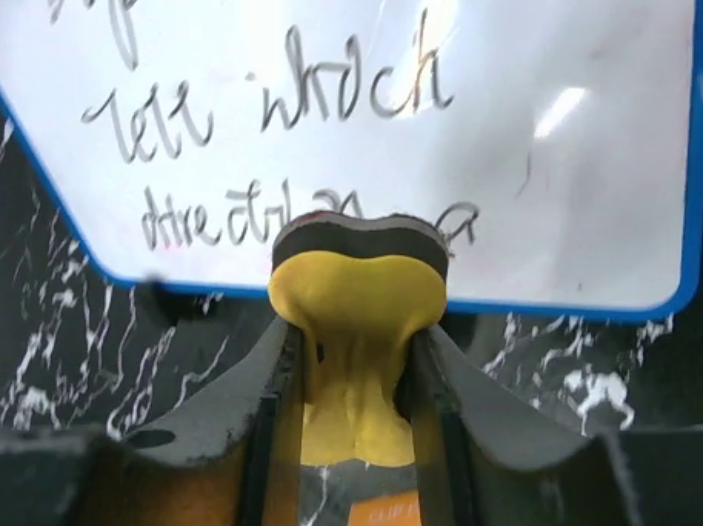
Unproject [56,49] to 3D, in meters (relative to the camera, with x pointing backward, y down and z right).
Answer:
(-0.253, -0.090, -0.125)

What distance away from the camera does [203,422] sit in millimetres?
83

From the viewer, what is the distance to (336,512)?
31.0cm

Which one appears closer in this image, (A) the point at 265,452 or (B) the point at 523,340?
(A) the point at 265,452

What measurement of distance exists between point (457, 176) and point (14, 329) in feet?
1.180

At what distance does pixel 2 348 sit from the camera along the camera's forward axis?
17.34 inches

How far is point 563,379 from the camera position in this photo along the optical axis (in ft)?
0.838

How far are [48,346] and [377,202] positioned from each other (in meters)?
0.291

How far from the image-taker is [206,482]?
0.170ft

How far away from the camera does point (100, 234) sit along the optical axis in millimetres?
320

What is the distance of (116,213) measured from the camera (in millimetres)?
305

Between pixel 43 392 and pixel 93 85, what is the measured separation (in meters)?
0.251

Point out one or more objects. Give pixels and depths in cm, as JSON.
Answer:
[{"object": "whiteboard", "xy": [331, 56], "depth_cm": 20.6}, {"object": "yellow eraser", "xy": [359, 317], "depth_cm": 12.6}]

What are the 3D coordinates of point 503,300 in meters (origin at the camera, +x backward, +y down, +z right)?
(-0.244, 0.015, 0.062)

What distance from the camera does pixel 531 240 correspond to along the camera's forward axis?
22.3 centimetres

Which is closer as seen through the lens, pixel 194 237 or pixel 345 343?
pixel 345 343

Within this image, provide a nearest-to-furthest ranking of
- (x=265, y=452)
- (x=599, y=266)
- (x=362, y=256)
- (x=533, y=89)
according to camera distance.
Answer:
(x=265, y=452) → (x=362, y=256) → (x=533, y=89) → (x=599, y=266)

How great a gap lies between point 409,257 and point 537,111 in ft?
0.326
